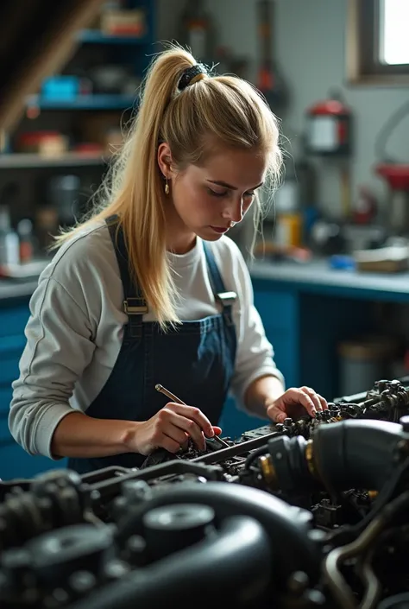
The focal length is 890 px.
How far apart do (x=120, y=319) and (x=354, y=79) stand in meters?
2.61

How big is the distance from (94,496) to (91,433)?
561mm

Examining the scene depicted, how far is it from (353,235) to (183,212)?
2.32 meters

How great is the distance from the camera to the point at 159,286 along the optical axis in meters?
1.66

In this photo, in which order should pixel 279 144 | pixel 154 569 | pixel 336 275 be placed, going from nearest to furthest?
pixel 154 569 < pixel 279 144 < pixel 336 275

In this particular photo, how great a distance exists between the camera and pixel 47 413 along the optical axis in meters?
1.52

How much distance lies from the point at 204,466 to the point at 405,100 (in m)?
3.07

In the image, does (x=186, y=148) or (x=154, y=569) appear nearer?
(x=154, y=569)

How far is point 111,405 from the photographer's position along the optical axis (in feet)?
5.49

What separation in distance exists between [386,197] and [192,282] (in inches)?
90.6

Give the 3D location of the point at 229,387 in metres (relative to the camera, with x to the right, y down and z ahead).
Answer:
(0.06, 0.18, 1.92)

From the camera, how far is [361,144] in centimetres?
396

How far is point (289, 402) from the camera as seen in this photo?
1503mm

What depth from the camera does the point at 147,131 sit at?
168 cm

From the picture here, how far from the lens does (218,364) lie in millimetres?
1804

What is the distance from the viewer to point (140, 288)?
1.66m

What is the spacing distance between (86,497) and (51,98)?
3256 mm

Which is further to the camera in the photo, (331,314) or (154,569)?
(331,314)

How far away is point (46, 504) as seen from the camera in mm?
815

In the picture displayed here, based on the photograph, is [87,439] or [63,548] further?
[87,439]

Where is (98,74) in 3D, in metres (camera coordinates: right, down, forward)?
(-0.50, -1.08, 4.17)

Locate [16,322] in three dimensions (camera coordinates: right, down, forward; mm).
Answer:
(-677, 65, 3195)

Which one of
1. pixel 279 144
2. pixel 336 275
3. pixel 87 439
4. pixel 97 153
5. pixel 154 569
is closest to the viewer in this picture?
pixel 154 569
